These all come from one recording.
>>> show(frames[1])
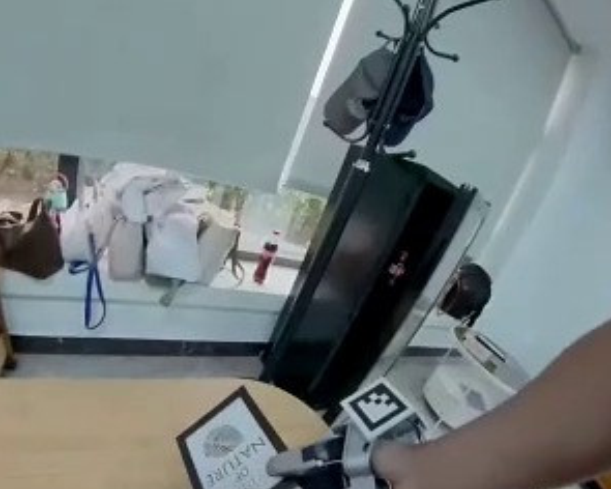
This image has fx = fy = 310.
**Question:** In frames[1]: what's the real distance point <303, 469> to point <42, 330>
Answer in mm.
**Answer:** ~1127 mm

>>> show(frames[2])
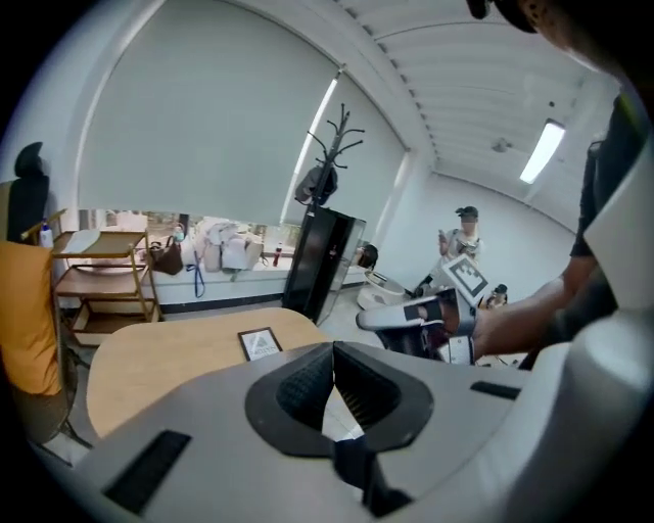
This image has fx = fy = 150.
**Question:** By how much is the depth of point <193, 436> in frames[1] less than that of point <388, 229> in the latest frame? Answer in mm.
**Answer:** 2075 mm

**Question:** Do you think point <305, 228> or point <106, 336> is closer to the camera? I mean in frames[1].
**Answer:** Point <106, 336>

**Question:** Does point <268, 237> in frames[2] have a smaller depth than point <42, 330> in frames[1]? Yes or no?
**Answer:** No

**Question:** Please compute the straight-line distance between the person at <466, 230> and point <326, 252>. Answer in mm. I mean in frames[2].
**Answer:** ~1246 mm

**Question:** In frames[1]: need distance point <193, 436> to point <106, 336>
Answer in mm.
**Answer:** ~868 mm

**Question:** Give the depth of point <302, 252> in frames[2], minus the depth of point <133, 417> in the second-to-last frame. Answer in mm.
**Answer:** 680 mm

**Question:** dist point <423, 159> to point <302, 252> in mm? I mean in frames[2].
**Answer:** ~2827 mm

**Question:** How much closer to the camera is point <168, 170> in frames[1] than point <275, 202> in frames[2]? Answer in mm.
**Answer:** 184 mm

